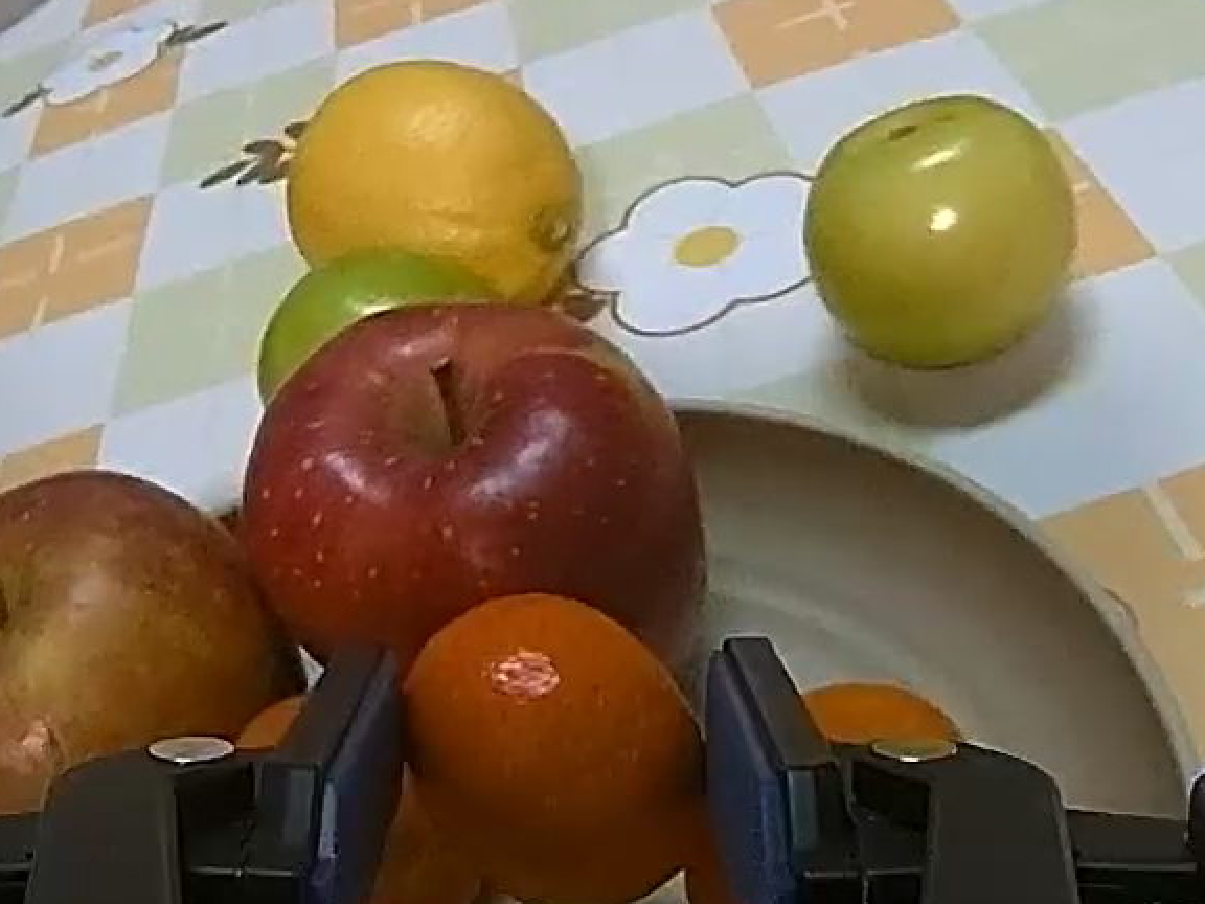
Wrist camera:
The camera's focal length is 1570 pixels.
Input: If this photo were printed and then turned round through a half circle, which side would the paler green apple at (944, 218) be on, left or right?
Output: left
Input: To bring the paler green apple to the middle of the view, should the viewport pan right or left?
Output: right
Input: Facing the lens head-on, would the plate at (852, 557) be off to your right or left?
Output: left
